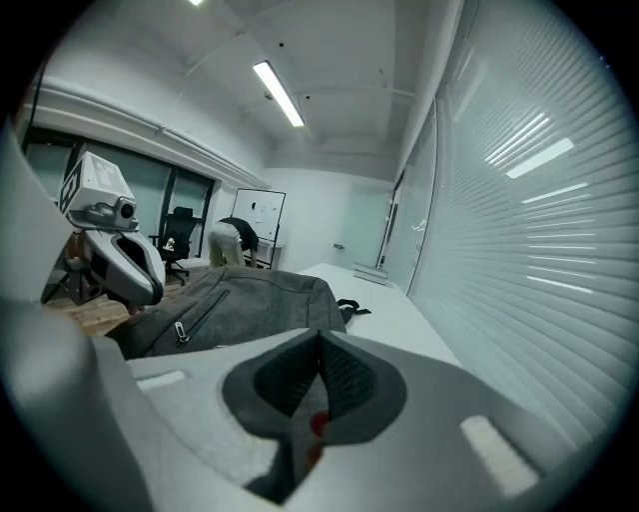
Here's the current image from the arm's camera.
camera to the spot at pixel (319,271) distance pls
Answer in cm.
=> 91.8cm
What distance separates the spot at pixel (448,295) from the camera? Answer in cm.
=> 43.1cm
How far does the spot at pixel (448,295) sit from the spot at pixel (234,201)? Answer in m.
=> 3.921m
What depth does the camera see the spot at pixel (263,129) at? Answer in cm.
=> 294.8cm
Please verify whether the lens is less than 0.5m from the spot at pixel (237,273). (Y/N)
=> Y
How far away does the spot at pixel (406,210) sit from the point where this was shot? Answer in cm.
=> 137.0cm
